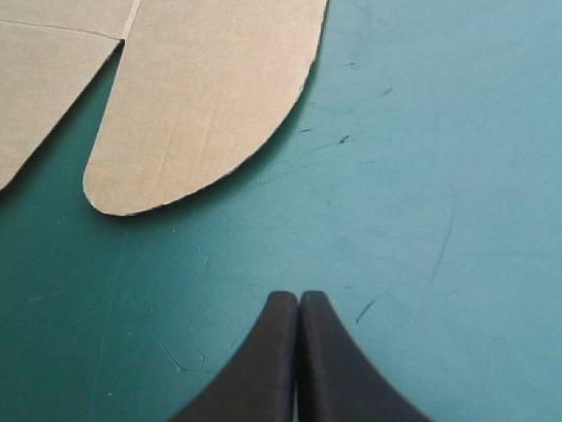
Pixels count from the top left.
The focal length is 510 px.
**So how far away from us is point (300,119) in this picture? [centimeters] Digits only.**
23.2

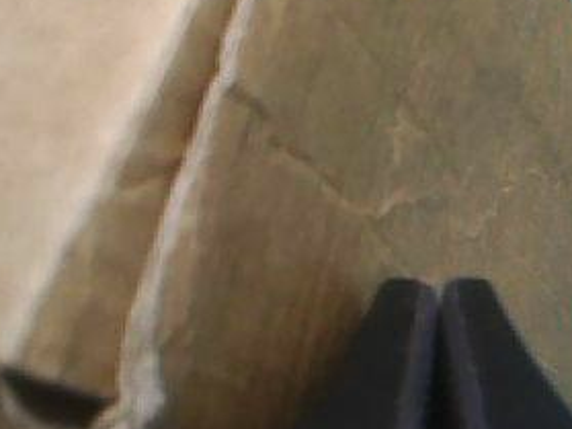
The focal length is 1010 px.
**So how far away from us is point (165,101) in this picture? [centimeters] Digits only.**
8.5

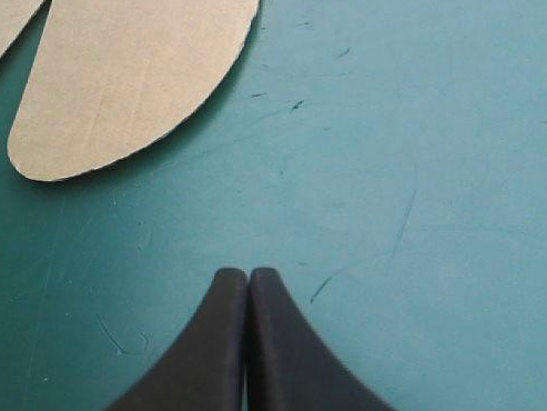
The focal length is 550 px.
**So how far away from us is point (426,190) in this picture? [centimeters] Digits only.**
21.5

